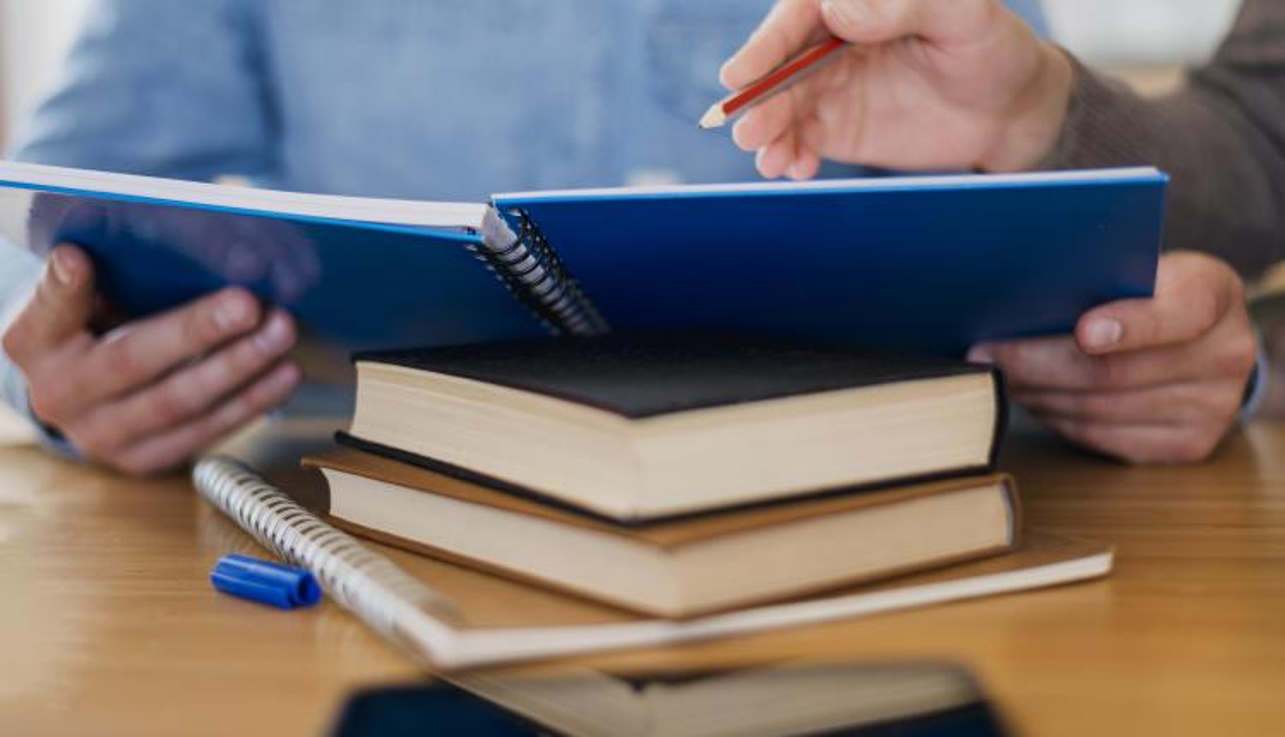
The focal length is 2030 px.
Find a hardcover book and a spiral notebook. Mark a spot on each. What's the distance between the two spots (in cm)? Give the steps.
Hardcover book: at (681, 544), depth ≈ 53.5 cm
Spiral notebook: at (562, 621), depth ≈ 54.5 cm
Gap in the image plane ≈ 3.8 cm
Depth gap = 54.5 − 53.5 = 1.0 cm
Total distance = √(gap in the image plane² + depth gap²) = √(3.8² + 1.0²) = 3.9 cm
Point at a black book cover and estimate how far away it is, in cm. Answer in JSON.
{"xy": [674, 369], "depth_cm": 61.3}
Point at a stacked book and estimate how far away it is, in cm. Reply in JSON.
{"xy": [674, 463], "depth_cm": 55.3}
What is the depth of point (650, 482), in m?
0.55
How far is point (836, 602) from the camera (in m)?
0.57
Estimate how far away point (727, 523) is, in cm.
55.0
